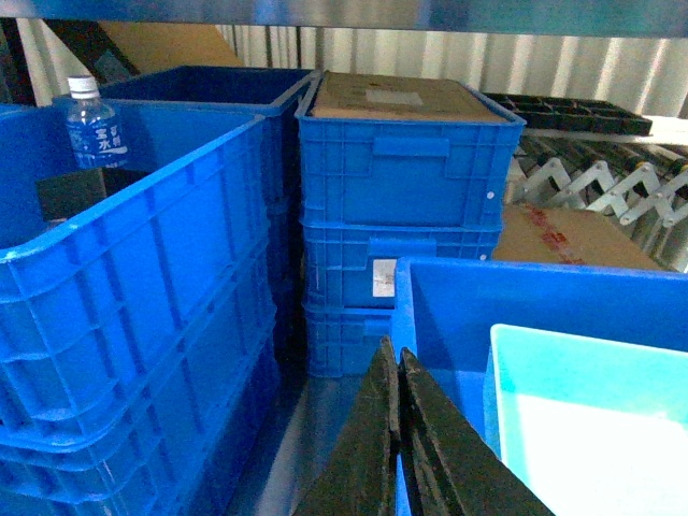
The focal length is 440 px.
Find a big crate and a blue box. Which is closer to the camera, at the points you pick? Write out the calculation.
Big crate: pixel (373, 172), depth ≈ 60.6 cm
Blue box: pixel (349, 258), depth ≈ 66.7 cm
Depths: 60.6 < 66.7
Closer to the camera: big crate
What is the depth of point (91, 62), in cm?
93.5
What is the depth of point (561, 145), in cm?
111.2
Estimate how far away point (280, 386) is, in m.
0.78
